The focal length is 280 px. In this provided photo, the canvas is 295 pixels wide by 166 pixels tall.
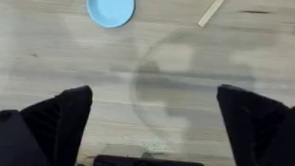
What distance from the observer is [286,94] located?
48.2 cm

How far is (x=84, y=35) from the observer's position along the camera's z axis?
0.475 metres

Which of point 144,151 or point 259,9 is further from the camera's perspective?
point 144,151

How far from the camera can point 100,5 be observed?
46.4 centimetres

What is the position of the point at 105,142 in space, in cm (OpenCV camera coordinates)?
(-7.6, 10.6, 50.1)

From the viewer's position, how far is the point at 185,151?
500 millimetres

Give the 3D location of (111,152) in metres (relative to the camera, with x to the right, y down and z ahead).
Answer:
(-0.065, 0.126, 0.504)

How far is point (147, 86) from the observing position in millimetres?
485

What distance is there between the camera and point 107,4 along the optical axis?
1.522 ft

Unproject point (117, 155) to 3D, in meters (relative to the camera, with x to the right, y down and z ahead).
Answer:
(-0.054, 0.131, 0.504)

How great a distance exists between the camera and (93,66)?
482 mm

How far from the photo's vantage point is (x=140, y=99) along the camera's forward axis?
489 mm

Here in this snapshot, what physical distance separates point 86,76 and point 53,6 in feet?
0.429

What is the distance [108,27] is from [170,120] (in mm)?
195

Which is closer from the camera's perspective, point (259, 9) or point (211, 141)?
point (259, 9)

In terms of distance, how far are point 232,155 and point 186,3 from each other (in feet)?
0.926

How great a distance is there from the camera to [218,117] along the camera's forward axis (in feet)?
1.607

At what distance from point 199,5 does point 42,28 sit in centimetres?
27.2

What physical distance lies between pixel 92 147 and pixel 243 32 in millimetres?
334

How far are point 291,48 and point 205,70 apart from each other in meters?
0.153
